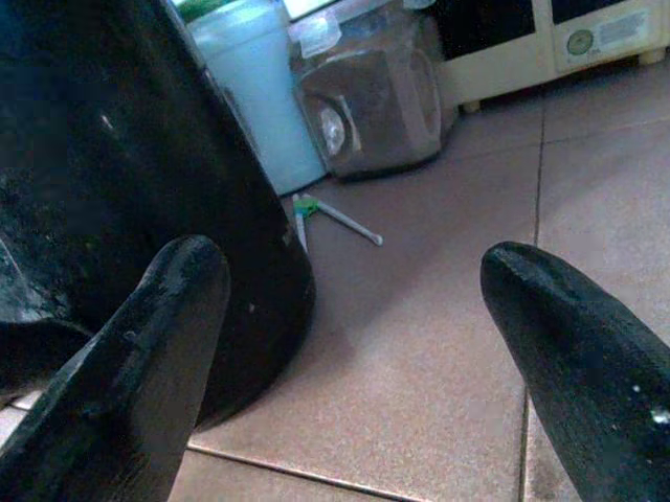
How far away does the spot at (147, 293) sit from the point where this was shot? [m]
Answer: 0.074 meters or so.
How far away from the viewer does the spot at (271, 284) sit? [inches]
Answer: Approximately 8.5 inches.
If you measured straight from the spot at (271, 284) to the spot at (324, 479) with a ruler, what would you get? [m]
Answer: Best guess: 0.094 meters.
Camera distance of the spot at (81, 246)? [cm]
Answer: Maybe 16.0 centimeters.
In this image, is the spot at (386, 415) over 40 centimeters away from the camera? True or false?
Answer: False.
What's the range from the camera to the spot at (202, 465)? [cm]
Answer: Maybe 18.8 centimeters.
